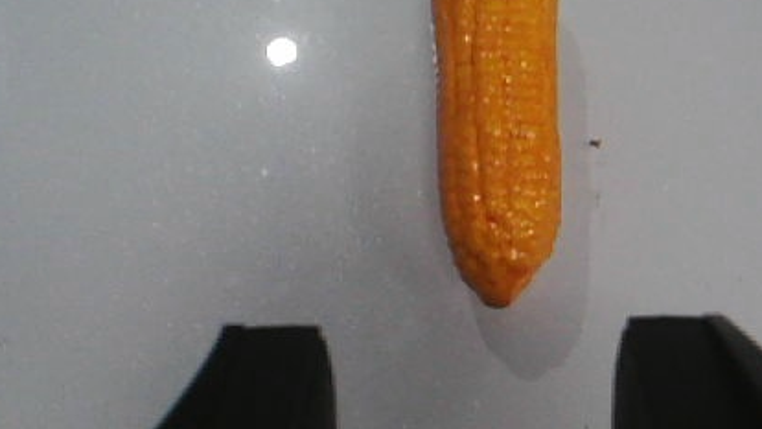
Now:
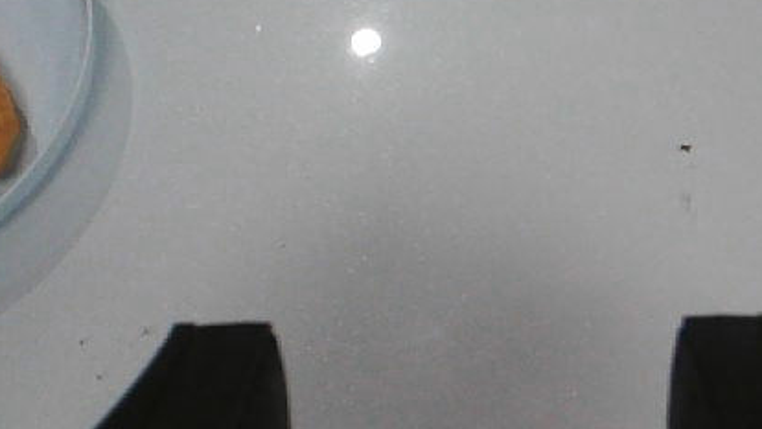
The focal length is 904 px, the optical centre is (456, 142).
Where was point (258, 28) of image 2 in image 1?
[139, 13]
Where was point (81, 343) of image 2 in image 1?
out of view
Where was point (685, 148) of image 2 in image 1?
[594, 143]
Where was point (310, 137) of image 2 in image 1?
[194, 129]
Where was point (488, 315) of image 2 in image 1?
[387, 320]
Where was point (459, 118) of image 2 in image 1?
[358, 111]
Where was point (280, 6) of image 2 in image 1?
out of view
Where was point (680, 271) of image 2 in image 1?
[589, 271]
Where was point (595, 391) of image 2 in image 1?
[501, 399]
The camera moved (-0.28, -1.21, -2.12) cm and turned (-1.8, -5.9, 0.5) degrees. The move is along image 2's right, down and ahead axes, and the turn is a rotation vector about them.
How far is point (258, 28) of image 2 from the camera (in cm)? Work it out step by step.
Same point in image 1: (139, 13)
Lens distortion: small
Without the rotation = (139, 13) rotated by (1.8, 5.9, -0.5) degrees = (238, -10)
Shift in y = -10 − 28 = -38 px
Pixels from centre = -10 − 142 = -152 px
Depth = (focal length × move down − pixels from centre × move ahead) ÷ shift = (904 × (-1.21) − (-152) × (-2.12)) ÷ (-38) = (-1093.84 − 322.24) ÷ (-38) = -1416.08 ÷ (-38) = 37.3 cm
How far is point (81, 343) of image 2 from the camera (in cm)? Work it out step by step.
Same point in image 1: out of view, so can't triangulate
Depth by eye ≈ 33.0 cm
